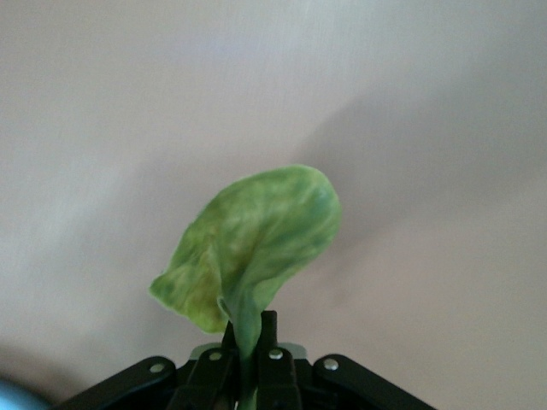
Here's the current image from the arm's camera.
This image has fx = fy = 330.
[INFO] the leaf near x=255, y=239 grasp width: 5 centimetres.
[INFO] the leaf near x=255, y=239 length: 9 centimetres.
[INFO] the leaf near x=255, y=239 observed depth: 14 centimetres.
